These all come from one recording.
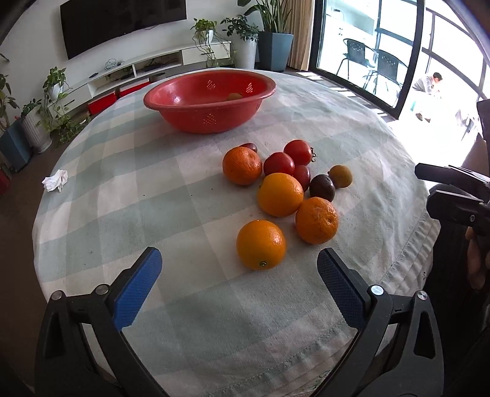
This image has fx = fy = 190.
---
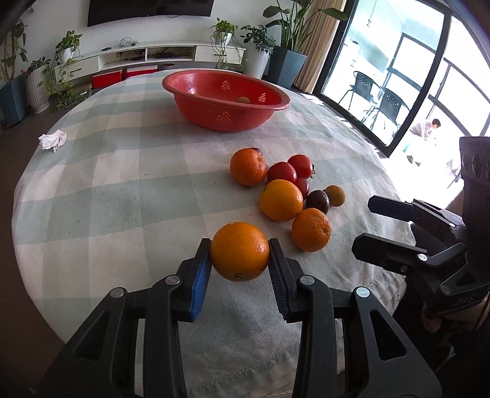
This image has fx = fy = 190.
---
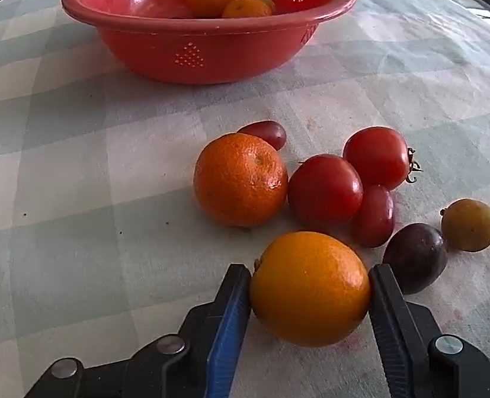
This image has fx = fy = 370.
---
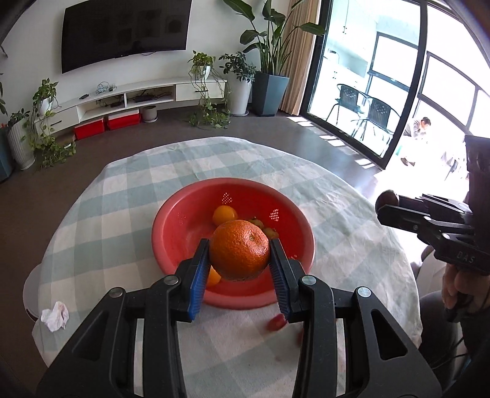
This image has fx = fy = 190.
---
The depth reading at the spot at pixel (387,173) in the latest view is 161.8 cm.
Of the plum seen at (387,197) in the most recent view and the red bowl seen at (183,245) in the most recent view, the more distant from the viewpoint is the red bowl.
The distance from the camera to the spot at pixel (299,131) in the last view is 200.4 cm.
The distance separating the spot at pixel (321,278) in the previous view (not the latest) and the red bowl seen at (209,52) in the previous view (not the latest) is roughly 12.9 cm.
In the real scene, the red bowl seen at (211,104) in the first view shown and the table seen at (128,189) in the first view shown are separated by 13.2 cm, point to point.
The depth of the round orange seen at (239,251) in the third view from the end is 9.8 cm.
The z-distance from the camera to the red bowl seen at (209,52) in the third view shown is 17.7 cm.
